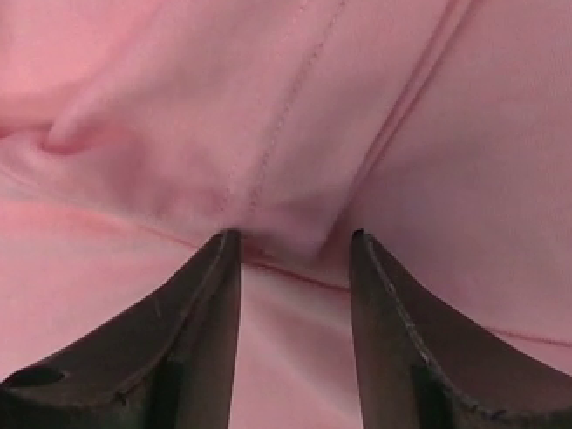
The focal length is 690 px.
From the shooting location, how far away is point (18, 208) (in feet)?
0.57

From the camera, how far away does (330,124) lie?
0.14 m

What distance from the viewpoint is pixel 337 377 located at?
0.555 ft

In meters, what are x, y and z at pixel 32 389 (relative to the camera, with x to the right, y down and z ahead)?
(-0.025, 0.017, 0.068)

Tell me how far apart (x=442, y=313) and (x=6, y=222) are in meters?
0.12

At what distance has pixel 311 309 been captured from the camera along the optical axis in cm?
16.2

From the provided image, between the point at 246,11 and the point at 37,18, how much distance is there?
0.05m

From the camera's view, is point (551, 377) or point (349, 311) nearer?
point (551, 377)

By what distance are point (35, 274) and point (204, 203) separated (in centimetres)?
6.0

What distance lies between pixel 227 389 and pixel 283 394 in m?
0.06

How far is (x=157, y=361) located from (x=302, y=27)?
3.15 inches

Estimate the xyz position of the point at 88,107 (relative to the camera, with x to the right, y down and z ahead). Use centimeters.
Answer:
(-4.4, -2.4, 15.3)

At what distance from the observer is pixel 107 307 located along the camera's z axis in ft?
0.60

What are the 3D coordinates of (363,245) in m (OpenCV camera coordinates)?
(0.015, 0.006, 0.136)

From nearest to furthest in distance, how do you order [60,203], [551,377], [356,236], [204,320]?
[551,377] → [204,320] → [356,236] → [60,203]

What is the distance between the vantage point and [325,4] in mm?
133

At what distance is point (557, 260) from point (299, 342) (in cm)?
6.2

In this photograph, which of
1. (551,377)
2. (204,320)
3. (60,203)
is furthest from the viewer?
(60,203)

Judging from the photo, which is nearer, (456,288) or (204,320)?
(204,320)

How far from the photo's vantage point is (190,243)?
0.16 meters

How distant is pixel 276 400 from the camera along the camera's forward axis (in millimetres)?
181

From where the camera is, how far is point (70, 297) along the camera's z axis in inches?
7.27

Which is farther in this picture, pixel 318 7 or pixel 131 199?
pixel 131 199
